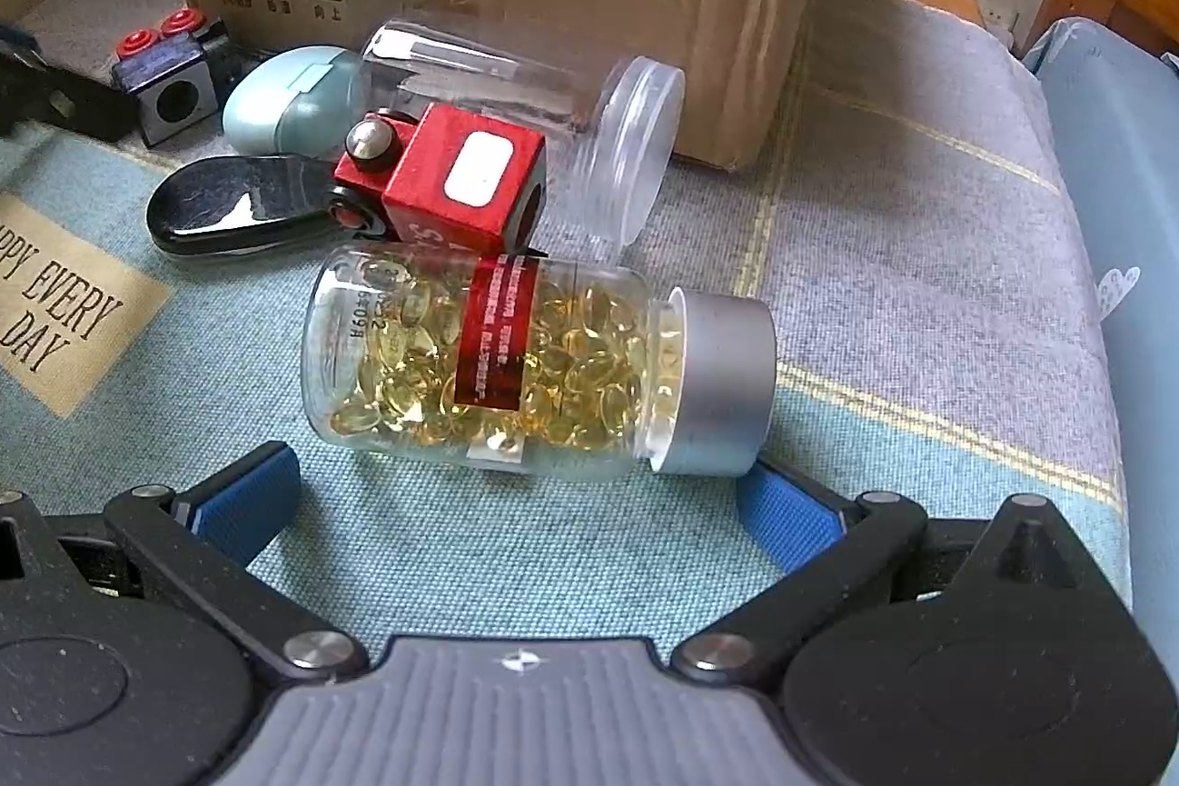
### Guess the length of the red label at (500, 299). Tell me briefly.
Looks like 0.030 metres.

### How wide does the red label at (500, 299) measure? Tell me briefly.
About 0.013 metres, judging by the image.

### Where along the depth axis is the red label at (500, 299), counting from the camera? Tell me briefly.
Its depth is about 0.130 metres.

